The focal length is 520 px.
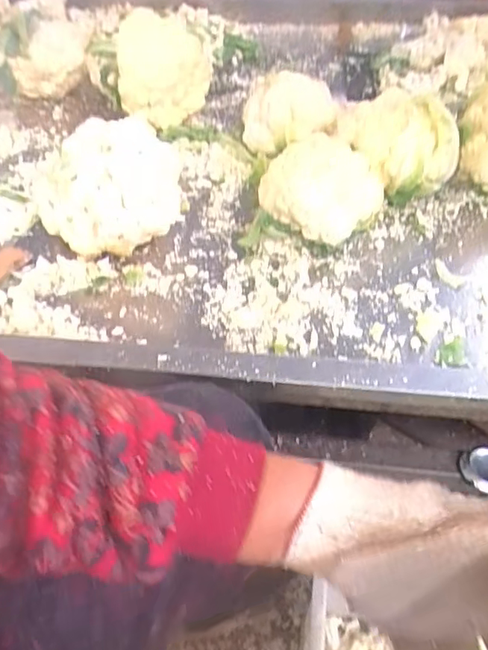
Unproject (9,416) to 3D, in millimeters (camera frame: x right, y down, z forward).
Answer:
(-130, 51, 290)

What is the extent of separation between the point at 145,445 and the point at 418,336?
40.5 centimetres

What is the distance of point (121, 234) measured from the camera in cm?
63.2

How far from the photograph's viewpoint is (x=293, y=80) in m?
0.832

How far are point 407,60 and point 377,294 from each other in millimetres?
707

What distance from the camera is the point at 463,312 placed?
0.632 m

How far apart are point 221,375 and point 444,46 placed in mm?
947

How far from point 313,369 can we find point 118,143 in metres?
0.386

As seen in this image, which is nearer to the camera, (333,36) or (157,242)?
(157,242)

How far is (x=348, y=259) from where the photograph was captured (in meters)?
0.706

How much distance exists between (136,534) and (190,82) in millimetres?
755

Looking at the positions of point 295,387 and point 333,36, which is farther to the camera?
point 333,36

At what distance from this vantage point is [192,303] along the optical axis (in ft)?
2.143

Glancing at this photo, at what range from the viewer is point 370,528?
29.0 centimetres

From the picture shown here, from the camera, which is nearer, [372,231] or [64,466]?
[64,466]

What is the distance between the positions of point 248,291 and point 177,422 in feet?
1.169

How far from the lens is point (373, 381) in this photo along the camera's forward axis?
49.0cm

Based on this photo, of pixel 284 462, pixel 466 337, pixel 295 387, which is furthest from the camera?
pixel 466 337

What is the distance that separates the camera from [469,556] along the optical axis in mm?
283

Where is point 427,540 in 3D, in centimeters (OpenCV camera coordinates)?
(9.8, 11.6, 27.9)

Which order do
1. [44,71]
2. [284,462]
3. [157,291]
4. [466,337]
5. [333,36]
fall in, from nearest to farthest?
[284,462], [466,337], [157,291], [44,71], [333,36]

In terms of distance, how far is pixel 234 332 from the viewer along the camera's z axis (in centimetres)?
61.6

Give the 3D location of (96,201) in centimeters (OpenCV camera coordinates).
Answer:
(-17.8, -14.9, 63.2)
